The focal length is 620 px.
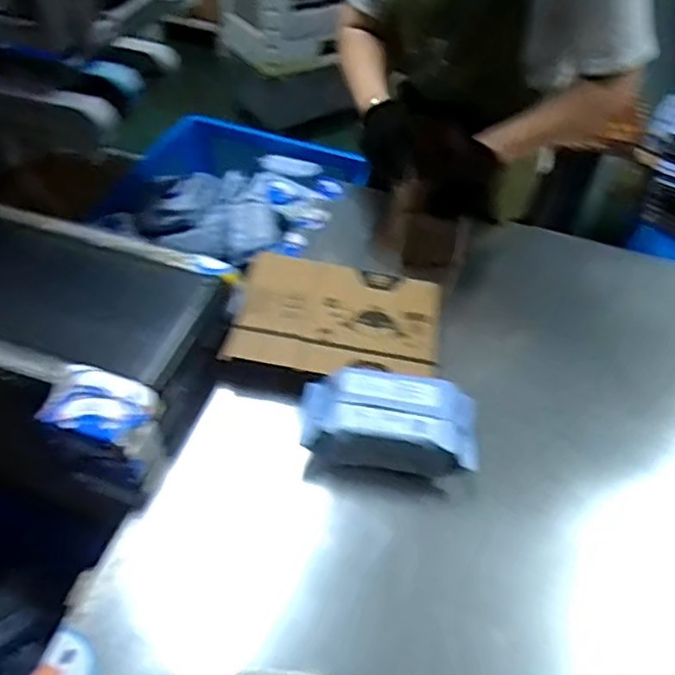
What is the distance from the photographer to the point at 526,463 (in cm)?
123.5

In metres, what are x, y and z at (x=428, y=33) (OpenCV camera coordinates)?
(0.152, -0.509, 1.017)

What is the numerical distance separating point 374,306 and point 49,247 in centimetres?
47.9

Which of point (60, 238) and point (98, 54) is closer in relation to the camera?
point (60, 238)

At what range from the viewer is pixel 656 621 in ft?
3.340

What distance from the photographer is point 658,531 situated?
1.047m

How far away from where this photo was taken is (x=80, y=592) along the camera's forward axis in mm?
658

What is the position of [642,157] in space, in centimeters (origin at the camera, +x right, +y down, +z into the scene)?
(89.2, -52.6, 179.3)

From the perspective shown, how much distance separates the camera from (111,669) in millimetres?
618

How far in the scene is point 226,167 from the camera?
178.0 centimetres

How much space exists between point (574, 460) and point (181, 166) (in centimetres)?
126.2

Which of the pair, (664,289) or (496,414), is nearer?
(664,289)

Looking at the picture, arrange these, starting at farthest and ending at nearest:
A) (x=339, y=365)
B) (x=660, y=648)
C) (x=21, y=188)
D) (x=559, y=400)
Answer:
(x=21, y=188) → (x=559, y=400) → (x=660, y=648) → (x=339, y=365)

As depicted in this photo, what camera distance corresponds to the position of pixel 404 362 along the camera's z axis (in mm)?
858

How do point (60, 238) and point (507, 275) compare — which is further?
point (507, 275)

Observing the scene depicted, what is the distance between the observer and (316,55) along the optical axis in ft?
7.089

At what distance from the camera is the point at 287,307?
0.877 metres

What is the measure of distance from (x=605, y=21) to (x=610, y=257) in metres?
0.445

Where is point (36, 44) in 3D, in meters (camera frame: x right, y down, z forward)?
(-0.494, -0.481, 0.994)

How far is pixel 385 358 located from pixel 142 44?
2.370 ft

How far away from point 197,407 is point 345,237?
0.424 metres

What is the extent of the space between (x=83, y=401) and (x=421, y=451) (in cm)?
39.9

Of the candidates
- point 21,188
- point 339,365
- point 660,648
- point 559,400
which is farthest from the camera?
point 21,188
